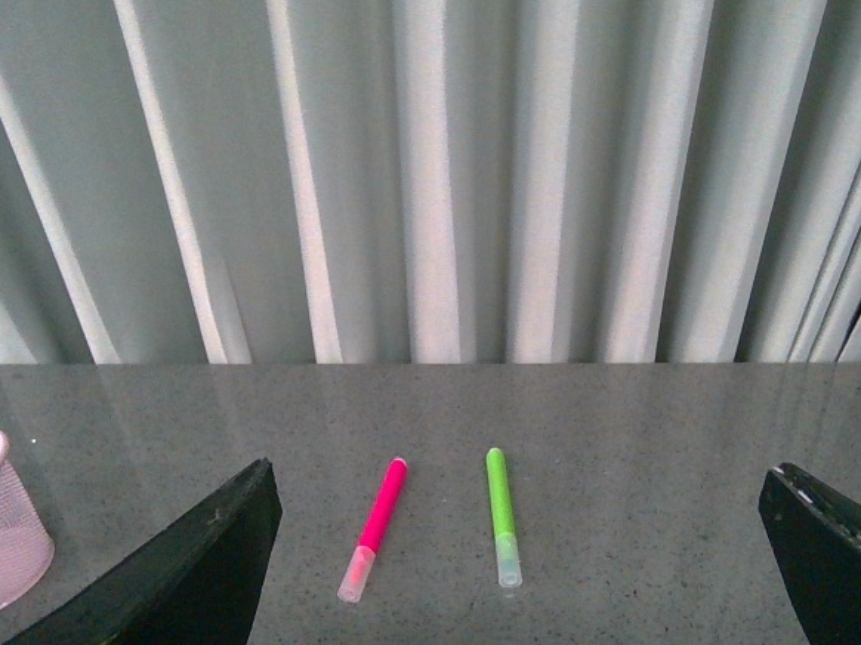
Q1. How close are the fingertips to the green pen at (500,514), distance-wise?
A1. 364 mm

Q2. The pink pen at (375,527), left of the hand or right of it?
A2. left

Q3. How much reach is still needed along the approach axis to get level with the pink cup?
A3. 198 mm

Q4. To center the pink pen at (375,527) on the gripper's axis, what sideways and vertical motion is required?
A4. left by 72 mm / down by 263 mm

